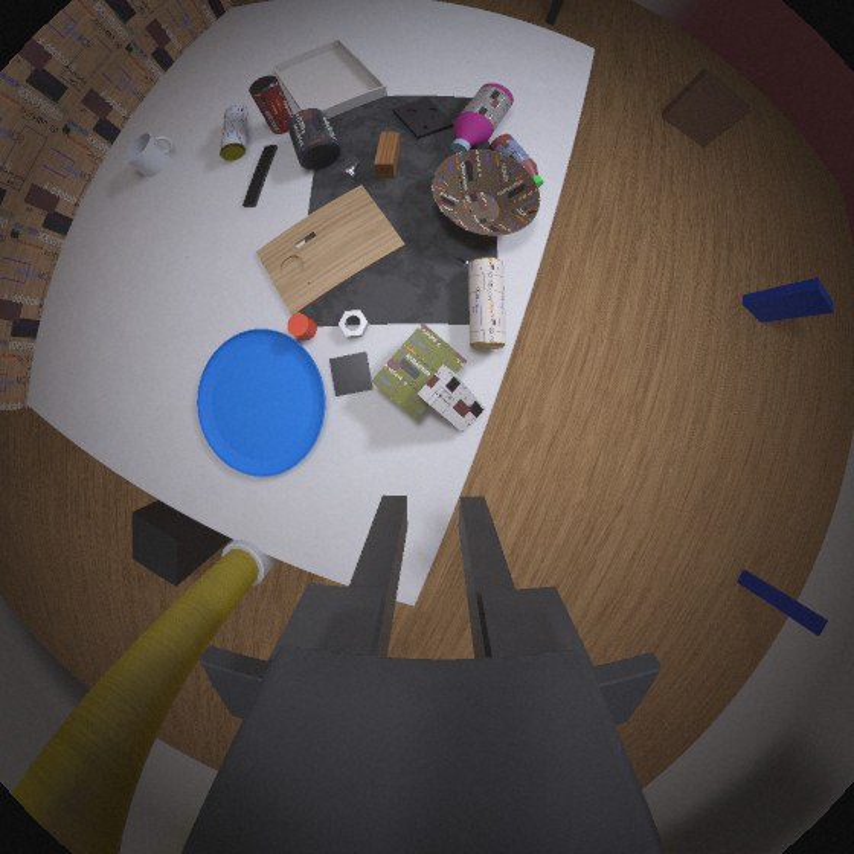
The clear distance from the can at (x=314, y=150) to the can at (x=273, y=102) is 3 centimetres.
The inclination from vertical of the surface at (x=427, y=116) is 87°.
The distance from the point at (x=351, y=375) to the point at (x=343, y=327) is 8 centimetres.
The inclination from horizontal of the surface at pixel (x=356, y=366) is 0°.
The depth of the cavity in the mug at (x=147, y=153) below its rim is 8 centimetres.
